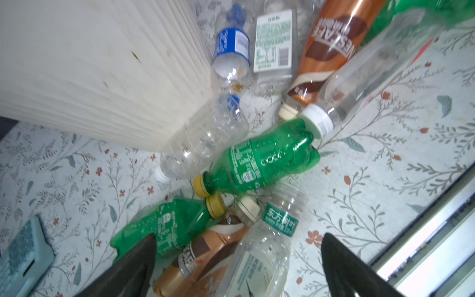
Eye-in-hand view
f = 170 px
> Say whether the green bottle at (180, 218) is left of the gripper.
Yes.
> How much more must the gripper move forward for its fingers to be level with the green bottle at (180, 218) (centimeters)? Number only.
10.2
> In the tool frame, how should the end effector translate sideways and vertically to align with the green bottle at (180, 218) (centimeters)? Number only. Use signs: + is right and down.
[-7.5, 9.2]
